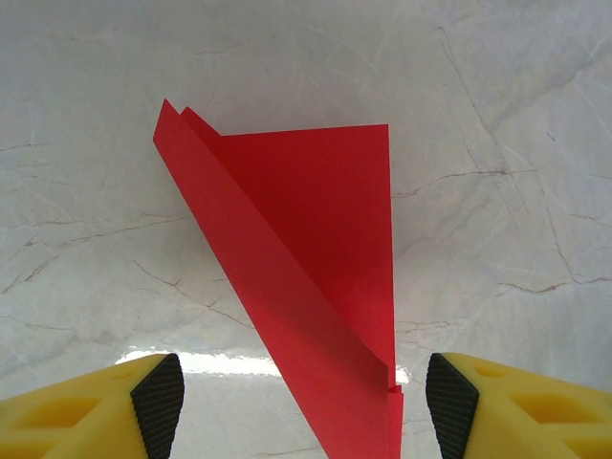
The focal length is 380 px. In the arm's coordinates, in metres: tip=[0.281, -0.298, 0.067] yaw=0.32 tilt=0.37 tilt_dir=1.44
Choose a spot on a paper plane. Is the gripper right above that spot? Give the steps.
Paper plane: pixel (306, 257)
Spot straight below the gripper: (280, 309)
Gap right in the image ≈ 0.009 m
Gap up in the image ≈ 0.020 m
Image right, in the arm's axes = (cos(yaw), sin(yaw)) = (cos(0.32), sin(0.32)) = (0.949, 0.315)
Image up, in the arm's axes = (-sin(yaw), cos(yaw)) = (-0.315, 0.949)
Move = gap right · image right + gap up · image up = 0.009 · (0.949, 0.315) + 0.020 · (-0.315, 0.949) = (0.002, 0.022) m
New position = tip + move = (0.281, -0.298) + (0.002, 0.022) = (0.283, -0.276) m
Distance to move = √(0.002² + 0.022²) = 0.022 m
Lined up (within 0.02 m)? 0.022 ≥ 0.02, so no
